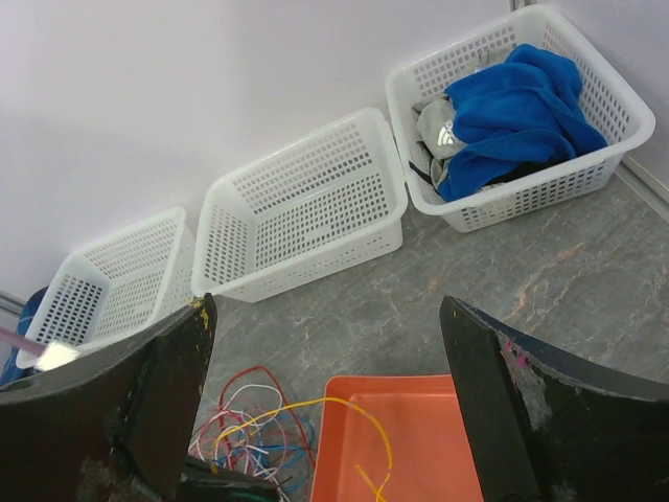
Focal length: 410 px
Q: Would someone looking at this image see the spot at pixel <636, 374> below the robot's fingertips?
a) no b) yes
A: b
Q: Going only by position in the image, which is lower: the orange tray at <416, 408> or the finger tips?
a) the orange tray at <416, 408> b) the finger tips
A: a
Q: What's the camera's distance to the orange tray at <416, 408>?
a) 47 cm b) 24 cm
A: a
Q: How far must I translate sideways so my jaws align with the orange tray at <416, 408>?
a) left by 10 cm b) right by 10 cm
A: b
